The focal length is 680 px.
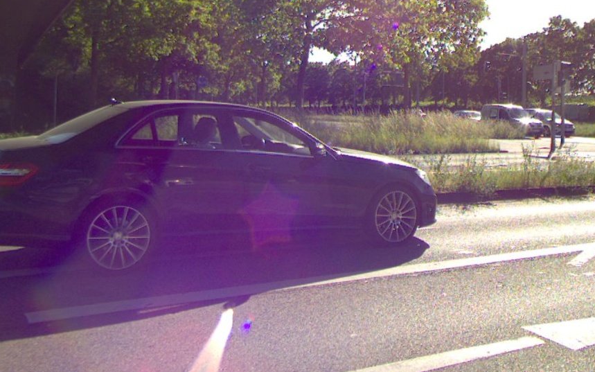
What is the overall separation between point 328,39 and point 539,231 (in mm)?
20770

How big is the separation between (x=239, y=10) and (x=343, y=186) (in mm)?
16081

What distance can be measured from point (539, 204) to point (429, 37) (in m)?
27.3

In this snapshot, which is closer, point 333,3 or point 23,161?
point 23,161

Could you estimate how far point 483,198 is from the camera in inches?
392

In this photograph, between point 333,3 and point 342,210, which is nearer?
point 342,210

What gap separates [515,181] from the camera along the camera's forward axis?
37.3ft

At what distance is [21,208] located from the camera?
18.3 feet

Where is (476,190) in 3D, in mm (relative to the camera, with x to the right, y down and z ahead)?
(2891, 63, 10887)

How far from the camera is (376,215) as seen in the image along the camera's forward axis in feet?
24.0

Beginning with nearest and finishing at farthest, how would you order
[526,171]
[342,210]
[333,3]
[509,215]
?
1. [342,210]
2. [509,215]
3. [526,171]
4. [333,3]

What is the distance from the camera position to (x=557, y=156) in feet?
42.6

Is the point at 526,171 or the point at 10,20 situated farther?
the point at 10,20

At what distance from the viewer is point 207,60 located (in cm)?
4558

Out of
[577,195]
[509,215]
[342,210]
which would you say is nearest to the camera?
[342,210]

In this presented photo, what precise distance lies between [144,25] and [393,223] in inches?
943

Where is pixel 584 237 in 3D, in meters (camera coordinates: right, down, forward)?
(3.07, 0.54, 7.20)

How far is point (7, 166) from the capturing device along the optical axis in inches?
221

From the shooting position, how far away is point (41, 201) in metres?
5.87

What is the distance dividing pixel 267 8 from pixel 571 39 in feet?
190

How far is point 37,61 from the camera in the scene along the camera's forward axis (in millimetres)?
42398

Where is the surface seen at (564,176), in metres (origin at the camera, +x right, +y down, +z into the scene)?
(4.74, -0.15, 11.81)

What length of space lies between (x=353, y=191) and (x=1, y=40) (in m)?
27.7
